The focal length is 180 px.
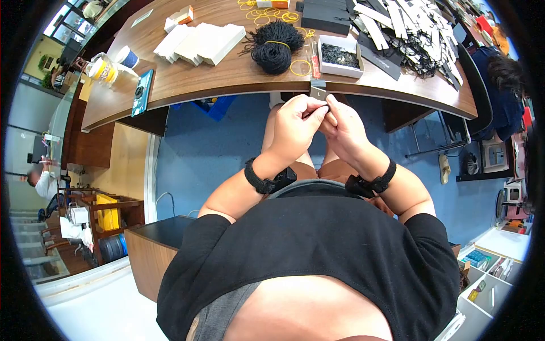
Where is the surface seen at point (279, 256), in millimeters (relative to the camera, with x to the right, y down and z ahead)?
(8, 109, 188)

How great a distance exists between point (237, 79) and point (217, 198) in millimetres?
266

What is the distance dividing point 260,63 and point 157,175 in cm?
126.9

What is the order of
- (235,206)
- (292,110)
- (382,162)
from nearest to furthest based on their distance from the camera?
1. (292,110)
2. (382,162)
3. (235,206)

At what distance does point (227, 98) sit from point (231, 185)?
2.980 ft

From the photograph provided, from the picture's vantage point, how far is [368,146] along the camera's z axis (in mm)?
261

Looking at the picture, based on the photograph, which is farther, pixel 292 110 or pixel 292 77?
pixel 292 77

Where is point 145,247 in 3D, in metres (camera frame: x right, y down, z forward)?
(-0.547, 0.356, 0.548)

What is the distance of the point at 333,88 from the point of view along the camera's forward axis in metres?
0.381

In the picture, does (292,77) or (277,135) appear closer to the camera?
(277,135)

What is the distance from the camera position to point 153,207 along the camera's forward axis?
44.87 inches

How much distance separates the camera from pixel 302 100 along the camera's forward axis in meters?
0.242

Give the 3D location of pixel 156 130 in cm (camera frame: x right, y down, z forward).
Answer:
(-94.6, -28.2, 118.4)

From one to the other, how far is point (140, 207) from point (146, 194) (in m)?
0.159

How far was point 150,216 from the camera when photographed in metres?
1.115

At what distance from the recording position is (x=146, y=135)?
1.436m

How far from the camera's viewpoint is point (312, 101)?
0.803 feet

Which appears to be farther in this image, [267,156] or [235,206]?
[235,206]

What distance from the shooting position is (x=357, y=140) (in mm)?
256

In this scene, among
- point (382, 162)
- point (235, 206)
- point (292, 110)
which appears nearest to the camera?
point (292, 110)

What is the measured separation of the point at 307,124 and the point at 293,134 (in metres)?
0.026

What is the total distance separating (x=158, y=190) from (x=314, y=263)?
4.567 ft

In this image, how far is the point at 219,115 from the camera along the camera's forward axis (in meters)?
1.105
